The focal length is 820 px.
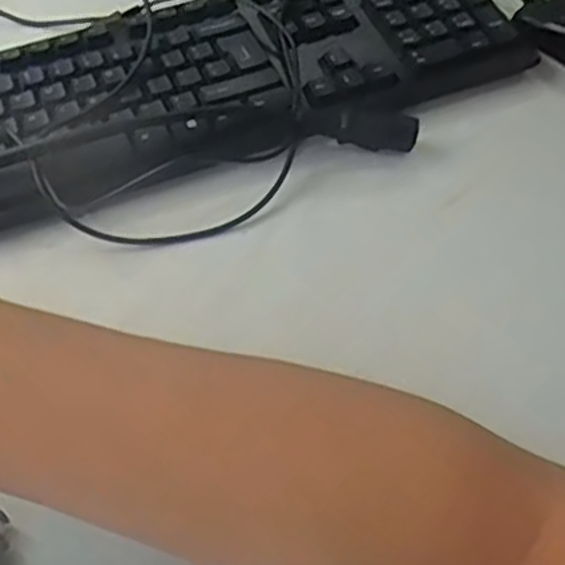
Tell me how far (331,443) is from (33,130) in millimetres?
296

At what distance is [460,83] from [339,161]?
9.9 cm

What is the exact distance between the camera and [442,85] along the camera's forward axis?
495 mm

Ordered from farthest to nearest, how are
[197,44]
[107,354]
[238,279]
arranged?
[197,44] > [238,279] > [107,354]

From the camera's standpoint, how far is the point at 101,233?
45.0cm

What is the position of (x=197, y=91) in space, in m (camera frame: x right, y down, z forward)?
(-0.051, -0.115, 0.485)

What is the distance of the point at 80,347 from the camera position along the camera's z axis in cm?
25.2

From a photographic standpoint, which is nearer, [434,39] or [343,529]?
[343,529]

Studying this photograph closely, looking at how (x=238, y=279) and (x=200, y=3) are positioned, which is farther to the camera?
(x=200, y=3)

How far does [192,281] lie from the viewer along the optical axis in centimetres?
45.2

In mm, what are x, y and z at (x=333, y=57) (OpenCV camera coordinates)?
(31, -137, 497)

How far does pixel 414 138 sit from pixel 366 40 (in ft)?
0.262

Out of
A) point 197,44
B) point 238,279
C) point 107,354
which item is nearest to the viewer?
point 107,354

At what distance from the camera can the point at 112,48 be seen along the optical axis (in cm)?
50.4

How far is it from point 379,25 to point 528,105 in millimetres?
106

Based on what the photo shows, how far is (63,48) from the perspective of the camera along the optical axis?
508 millimetres

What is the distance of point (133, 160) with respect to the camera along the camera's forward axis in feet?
1.524

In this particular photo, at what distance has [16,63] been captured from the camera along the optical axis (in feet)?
1.635

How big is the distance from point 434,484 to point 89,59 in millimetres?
356

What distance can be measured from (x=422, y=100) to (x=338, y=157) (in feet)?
0.201

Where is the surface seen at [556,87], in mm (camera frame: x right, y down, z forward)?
(171, -123, 521)

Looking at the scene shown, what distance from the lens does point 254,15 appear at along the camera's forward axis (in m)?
0.521

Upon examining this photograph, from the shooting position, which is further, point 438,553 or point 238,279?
point 238,279
